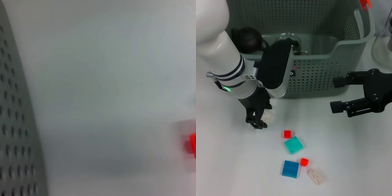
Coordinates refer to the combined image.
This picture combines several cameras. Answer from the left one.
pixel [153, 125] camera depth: 0.203 m.
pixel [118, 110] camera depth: 0.206 m.
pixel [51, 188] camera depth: 0.200 m.
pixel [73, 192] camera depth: 0.199 m.
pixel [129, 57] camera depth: 0.213 m.
